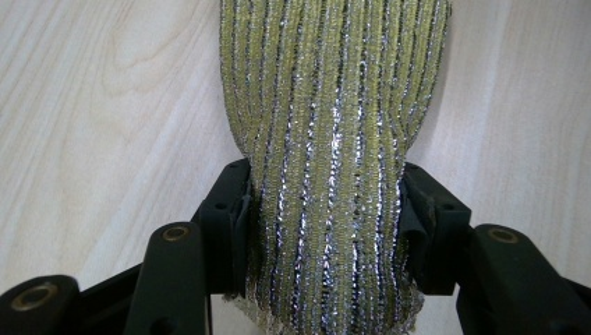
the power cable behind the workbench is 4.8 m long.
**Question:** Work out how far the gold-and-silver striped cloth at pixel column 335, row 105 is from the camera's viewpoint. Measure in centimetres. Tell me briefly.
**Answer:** 7.7 cm or so.

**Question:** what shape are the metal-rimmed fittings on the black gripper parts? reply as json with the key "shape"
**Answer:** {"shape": "round"}

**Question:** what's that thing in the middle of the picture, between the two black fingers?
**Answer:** it's a piece of ribbed, stripy fabric with shiny metallic threads.

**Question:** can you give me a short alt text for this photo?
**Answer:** robot gripper holding shimmery striped fabric

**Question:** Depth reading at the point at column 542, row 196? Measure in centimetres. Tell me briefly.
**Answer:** The camera is 11.1 cm from the point at column 542, row 196.

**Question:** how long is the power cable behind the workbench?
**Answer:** 4.8 m

